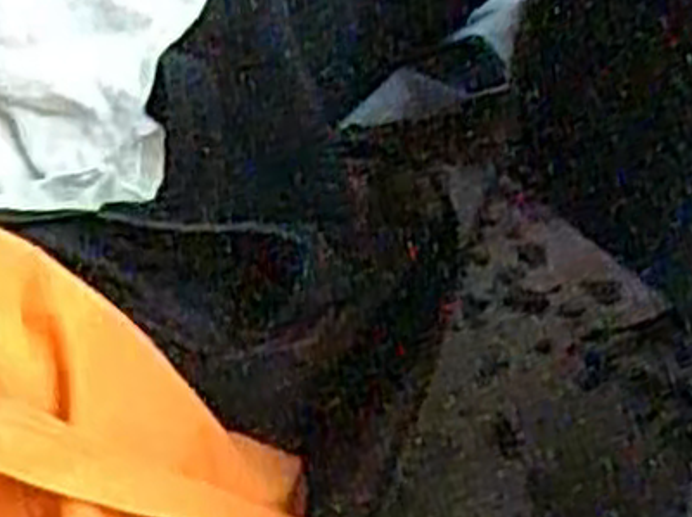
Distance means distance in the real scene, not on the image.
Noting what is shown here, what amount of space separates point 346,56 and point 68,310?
0.794ft

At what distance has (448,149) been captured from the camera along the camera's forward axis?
0.681 m

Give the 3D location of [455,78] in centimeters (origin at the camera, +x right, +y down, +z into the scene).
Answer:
(5.9, -9.7, 69.8)

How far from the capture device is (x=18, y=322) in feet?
1.587

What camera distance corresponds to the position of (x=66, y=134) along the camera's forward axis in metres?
0.632

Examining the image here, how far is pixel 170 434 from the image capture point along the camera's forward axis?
49.7cm

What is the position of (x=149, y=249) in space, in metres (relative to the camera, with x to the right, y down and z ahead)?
(-0.086, -0.004, 0.568)

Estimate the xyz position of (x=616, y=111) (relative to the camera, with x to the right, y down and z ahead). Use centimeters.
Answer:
(13.7, -7.5, 66.0)

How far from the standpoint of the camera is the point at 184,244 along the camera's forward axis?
0.570 m

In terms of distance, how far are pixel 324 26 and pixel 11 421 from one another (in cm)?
30.9

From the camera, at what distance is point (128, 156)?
63.1 cm

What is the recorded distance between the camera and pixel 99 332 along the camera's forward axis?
1.682 feet

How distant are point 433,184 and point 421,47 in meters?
0.083

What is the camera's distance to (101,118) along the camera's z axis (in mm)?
629

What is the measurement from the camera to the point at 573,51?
691 millimetres
